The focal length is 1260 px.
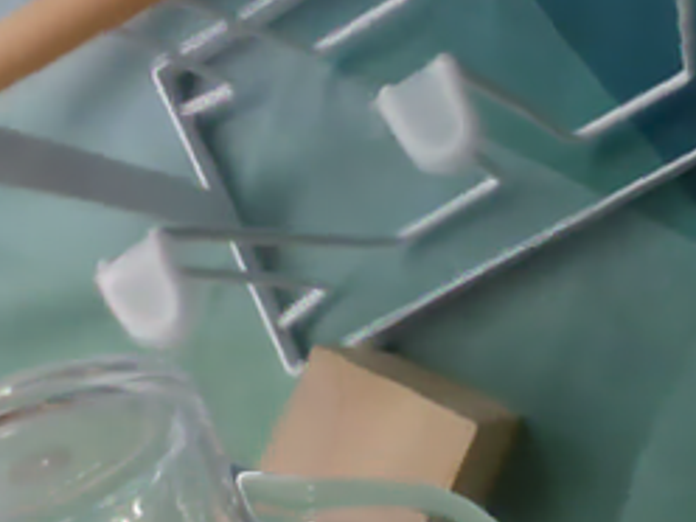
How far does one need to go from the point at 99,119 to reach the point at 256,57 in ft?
0.220

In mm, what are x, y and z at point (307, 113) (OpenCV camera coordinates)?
(-15, -54, 467)

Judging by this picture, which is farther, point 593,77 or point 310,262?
point 310,262

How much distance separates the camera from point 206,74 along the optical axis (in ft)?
1.555

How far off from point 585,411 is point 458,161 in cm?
16.9

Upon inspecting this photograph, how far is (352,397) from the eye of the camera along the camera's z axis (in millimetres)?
390

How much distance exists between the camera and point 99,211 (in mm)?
495

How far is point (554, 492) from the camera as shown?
424 millimetres

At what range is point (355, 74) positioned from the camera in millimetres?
461

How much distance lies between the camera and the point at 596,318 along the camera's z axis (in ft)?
1.387

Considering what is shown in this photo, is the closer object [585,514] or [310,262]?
[585,514]

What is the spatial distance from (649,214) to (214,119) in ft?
0.548

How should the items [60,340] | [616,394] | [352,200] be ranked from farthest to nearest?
[60,340] → [352,200] → [616,394]

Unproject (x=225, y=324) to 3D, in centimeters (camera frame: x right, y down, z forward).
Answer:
(-4.4, 2.3, 47.2)

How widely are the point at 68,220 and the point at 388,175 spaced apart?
0.128 m

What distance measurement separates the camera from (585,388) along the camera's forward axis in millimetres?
422

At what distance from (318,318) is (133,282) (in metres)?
0.158

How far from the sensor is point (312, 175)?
464 mm

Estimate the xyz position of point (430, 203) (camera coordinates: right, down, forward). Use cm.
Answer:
(2.9, -2.0, 44.6)

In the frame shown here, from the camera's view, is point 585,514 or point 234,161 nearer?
point 585,514

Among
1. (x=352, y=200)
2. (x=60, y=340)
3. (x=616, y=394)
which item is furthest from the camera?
(x=60, y=340)

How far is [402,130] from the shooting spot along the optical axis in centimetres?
28.3

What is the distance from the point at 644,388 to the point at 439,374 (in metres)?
0.072
